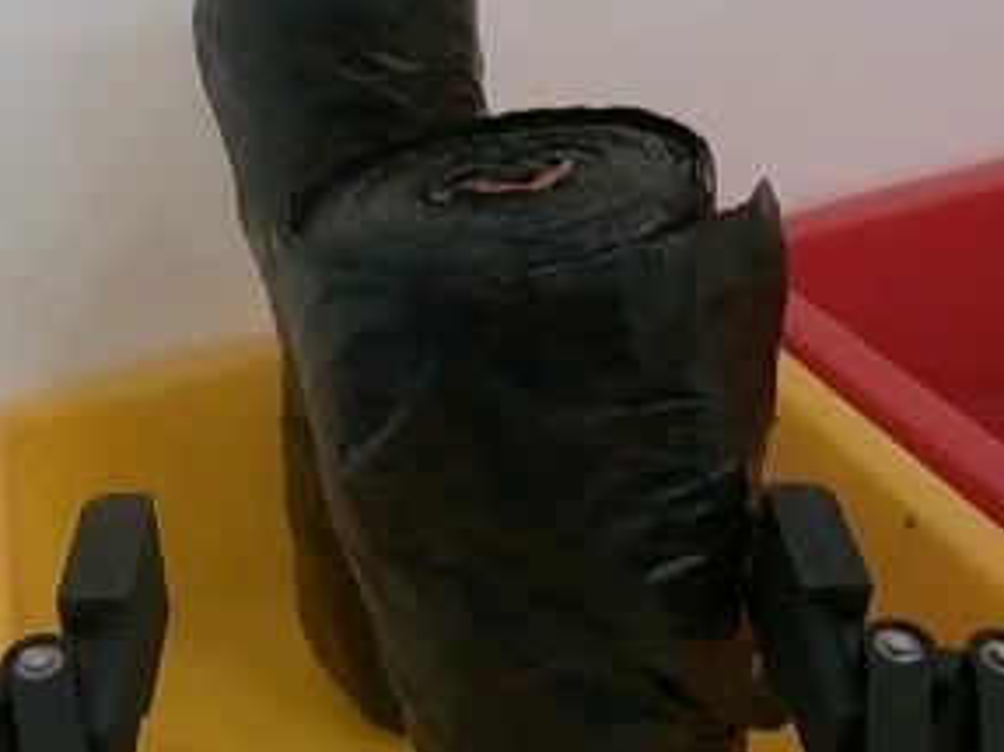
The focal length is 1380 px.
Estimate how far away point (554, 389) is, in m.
0.148
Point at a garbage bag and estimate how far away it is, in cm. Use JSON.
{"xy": [529, 313], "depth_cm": 14.3}
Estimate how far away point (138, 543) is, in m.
0.168
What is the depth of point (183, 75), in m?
0.343
